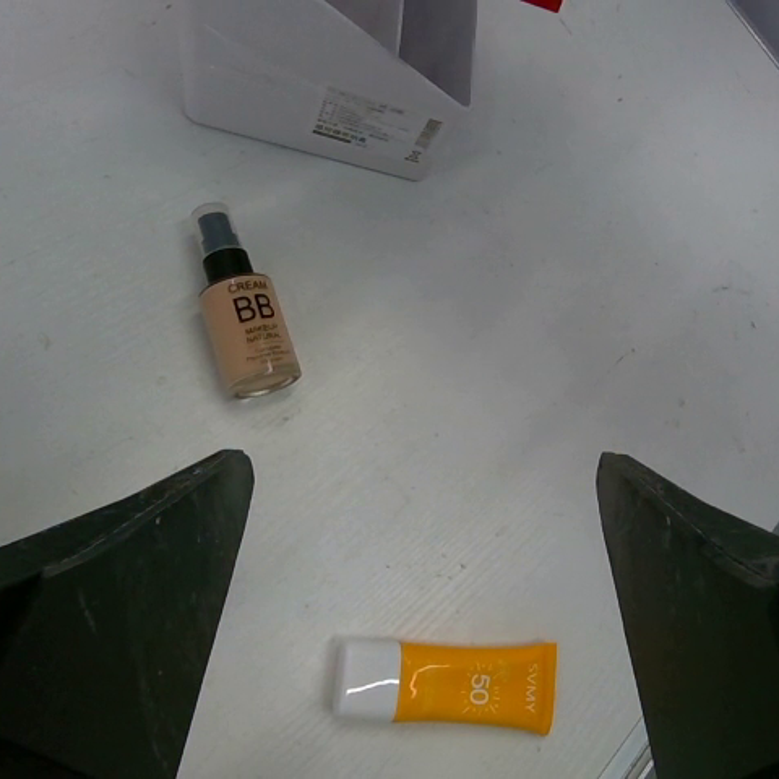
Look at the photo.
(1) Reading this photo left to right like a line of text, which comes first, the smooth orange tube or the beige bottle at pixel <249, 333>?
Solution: The beige bottle.
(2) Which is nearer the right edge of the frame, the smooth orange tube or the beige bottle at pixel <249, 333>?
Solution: The smooth orange tube.
